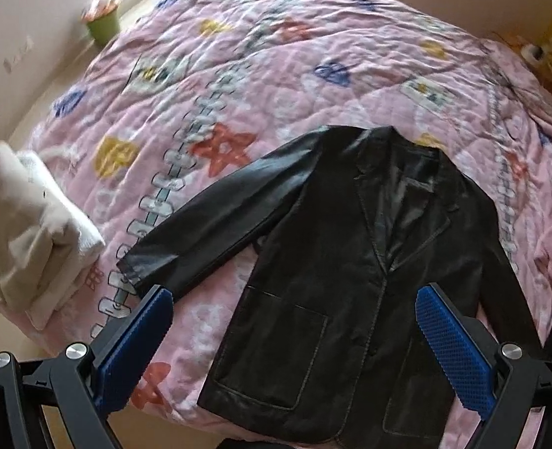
Estimate how far the pink quilted bed at column 289, row 61 lies from the spot at pixel column 190, row 193 in the physical scene.
Options: 29.0 centimetres | 53.8 centimetres | 15.6 centimetres
53.8 centimetres
Need depth of the black leather jacket at column 338, row 280 from the camera.
Options: 43.2 centimetres | 91.3 centimetres | 62.8 centimetres | 132.7 centimetres
62.8 centimetres
camera to the spot at pixel column 376, row 187 distance pls
Options: 70.6 centimetres | 45.0 centimetres | 110.8 centimetres | 28.7 centimetres
70.6 centimetres
What is the distance between the camera and the green bin at column 103, row 24?
Options: 93.6 centimetres | 64.2 centimetres | 198.8 centimetres | 136.4 centimetres
136.4 centimetres
When you look at this photo, can you tell me which of the two, the spot at pixel column 381, row 98 or the spot at pixel column 190, row 193, is positioned farther away from the camera that took it?
Options: the spot at pixel column 190, row 193 | the spot at pixel column 381, row 98
the spot at pixel column 381, row 98
